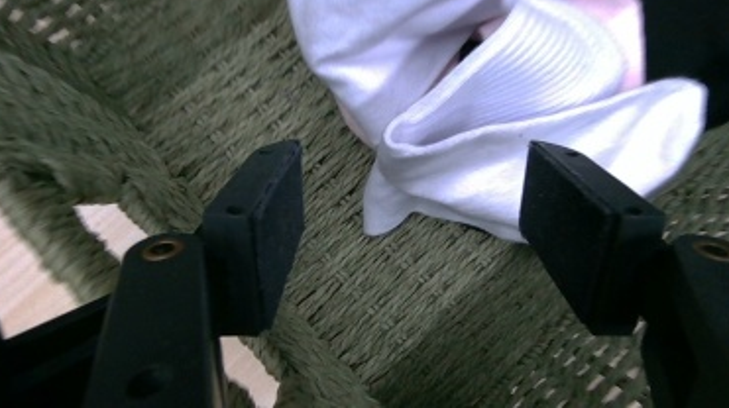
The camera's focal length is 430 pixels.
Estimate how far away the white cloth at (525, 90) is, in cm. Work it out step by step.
Real size ~ 15.5 cm
Opposite edges: (331, 90), (706, 90)
Size in pixels = 706 - 331 = 375 px
Depth = focal length * real size / size in pixels = 430 * 15.5 / 375 = 17.8 cm
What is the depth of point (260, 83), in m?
0.209
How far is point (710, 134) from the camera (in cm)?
22.2
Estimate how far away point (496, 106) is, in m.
0.169
